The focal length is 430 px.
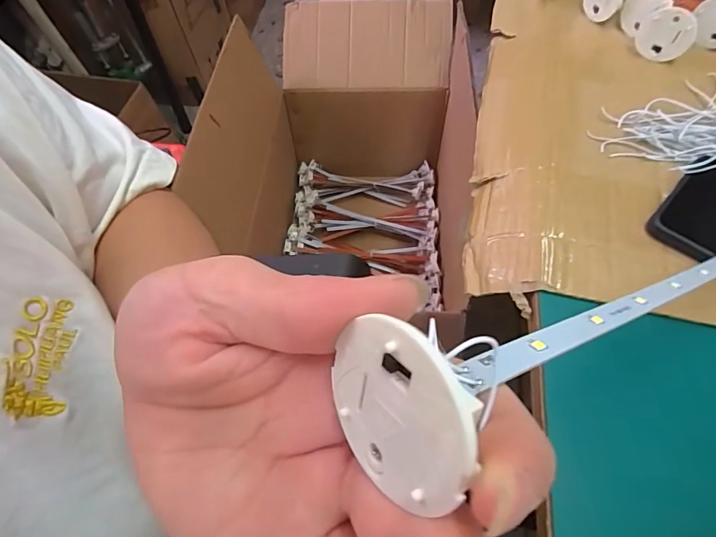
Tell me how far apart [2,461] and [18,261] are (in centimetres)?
8.2

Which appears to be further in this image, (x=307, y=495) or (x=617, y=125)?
(x=617, y=125)

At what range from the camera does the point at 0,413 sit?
6.27 inches

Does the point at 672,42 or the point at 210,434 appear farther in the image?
the point at 672,42

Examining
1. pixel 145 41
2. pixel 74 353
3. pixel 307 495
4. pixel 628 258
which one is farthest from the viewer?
pixel 145 41

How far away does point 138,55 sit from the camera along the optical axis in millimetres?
1177

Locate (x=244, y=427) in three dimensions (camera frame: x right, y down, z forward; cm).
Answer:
(-3.2, 4.4, 11.7)

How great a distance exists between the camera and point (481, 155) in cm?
34.0

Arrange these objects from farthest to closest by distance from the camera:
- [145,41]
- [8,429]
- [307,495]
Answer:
[145,41]
[8,429]
[307,495]

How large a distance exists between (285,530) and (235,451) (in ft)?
0.082

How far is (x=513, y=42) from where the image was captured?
39.1 centimetres

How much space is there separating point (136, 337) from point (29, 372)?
0.102 metres

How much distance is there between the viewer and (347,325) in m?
0.091

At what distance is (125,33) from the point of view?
44.98 inches

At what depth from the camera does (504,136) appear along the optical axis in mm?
340

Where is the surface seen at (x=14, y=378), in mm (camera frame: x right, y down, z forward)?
(-139, 45, 166)

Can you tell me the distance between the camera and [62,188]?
21.6 centimetres

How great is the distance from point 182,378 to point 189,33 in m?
1.421

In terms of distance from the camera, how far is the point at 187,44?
1.257m

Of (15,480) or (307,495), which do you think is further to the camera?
(15,480)

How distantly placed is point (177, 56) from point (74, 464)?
138.5cm

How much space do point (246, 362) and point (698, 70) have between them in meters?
0.434

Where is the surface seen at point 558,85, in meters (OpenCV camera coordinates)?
(0.163, -0.149, 0.354)
